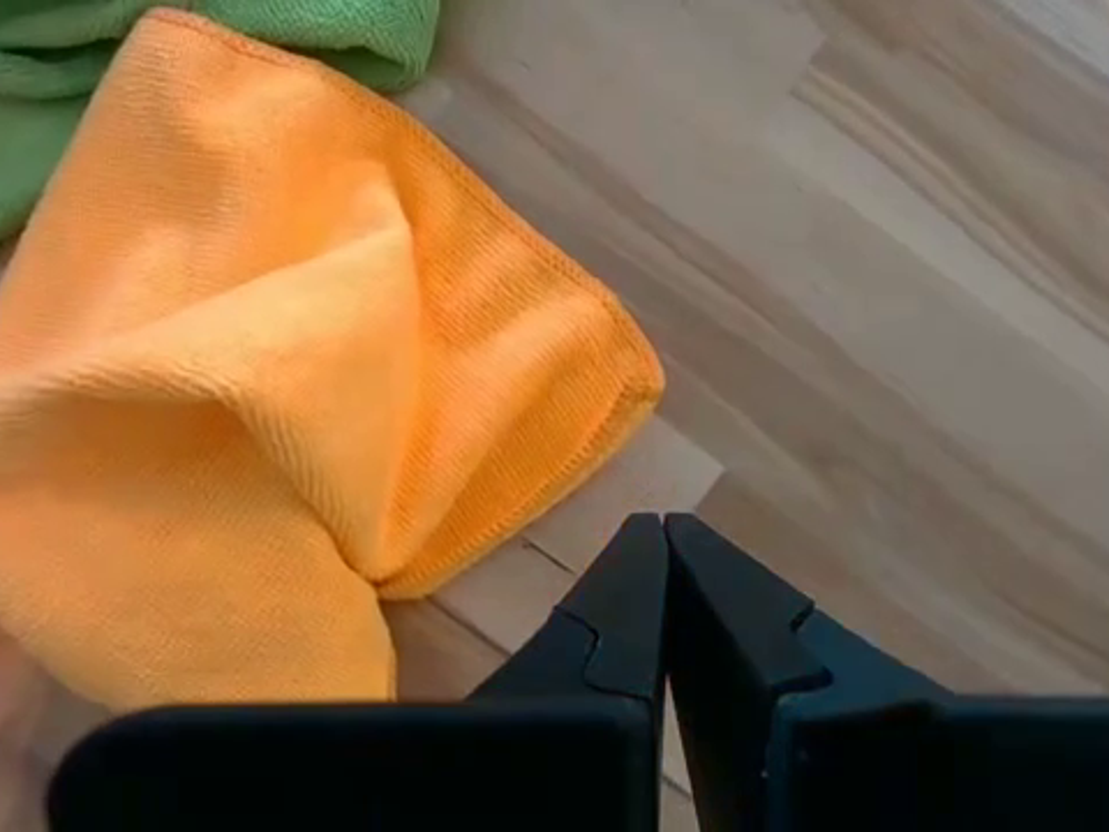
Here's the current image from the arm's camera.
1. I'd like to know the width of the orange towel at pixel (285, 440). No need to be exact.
7 inches
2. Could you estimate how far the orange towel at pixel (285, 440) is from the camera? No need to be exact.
7 inches
